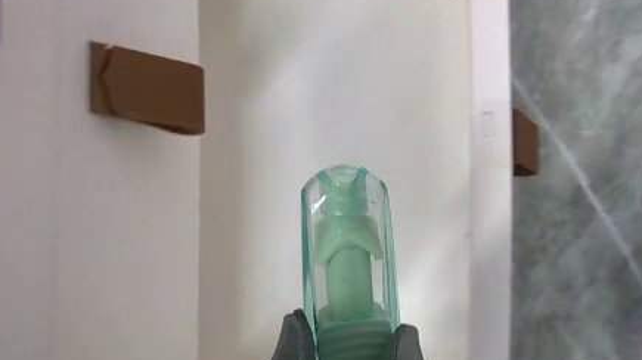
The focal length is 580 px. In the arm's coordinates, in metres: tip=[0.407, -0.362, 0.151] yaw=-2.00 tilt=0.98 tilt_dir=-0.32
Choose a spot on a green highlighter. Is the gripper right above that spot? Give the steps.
Green highlighter: pixel (349, 241)
Going straight down, the gripper lands at: (419, 327)
Gap right in the image ≈ -0.001 m
Gap up in the image ≈ 0.022 m
Image right, in the arm's axes = (cos(yaw), sin(yaw)) = (cos(-2.00), sin(-2.00)) = (-0.416, -0.909)
Image up, in the arm's axes = (-sin(yaw), cos(yaw)) = (0.909, -0.416)
Move = gap right · image right + gap up · image up = -0.001 · (-0.416, -0.909) + 0.022 · (0.909, -0.416) = (0.020, -0.008) m
Target = tip + move = (0.407, -0.362) + (0.020, -0.008) = (0.427, -0.370) m
Length of the move = √(0.020² + (-0.008)²) = 0.022 m
Lined up (within 0.02 m)? 0.022 ≥ 0.02, so no
